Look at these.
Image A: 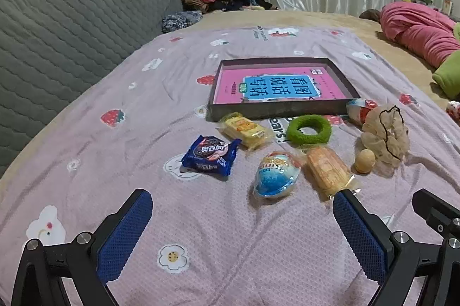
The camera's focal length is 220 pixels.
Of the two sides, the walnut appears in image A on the right.
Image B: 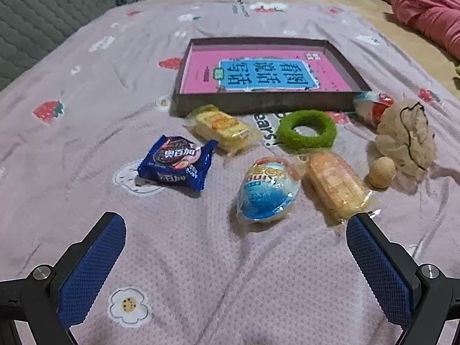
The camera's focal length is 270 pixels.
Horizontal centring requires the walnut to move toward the left.
